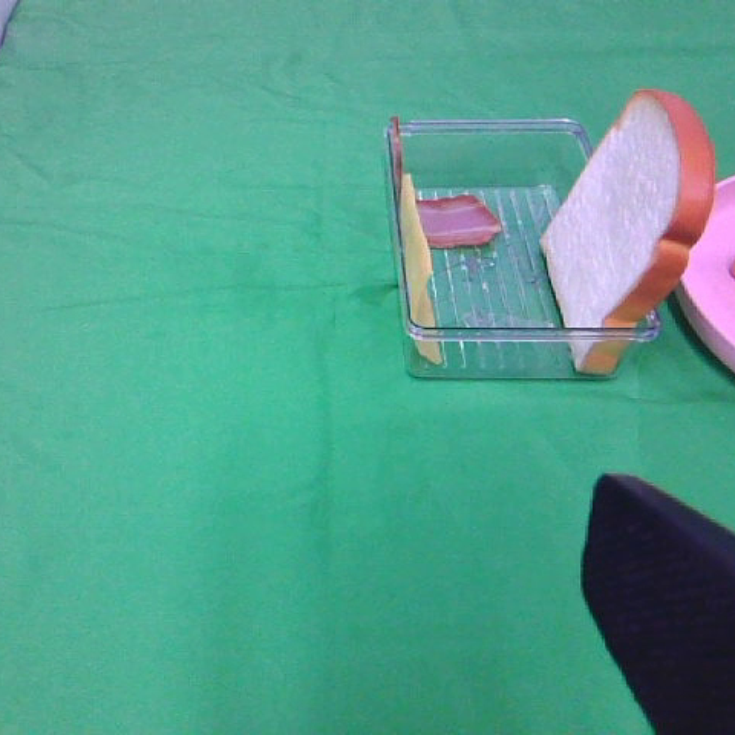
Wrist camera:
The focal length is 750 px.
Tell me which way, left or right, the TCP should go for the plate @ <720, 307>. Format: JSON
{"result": "right"}

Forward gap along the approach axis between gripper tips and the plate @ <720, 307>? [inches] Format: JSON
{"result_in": 13.0}

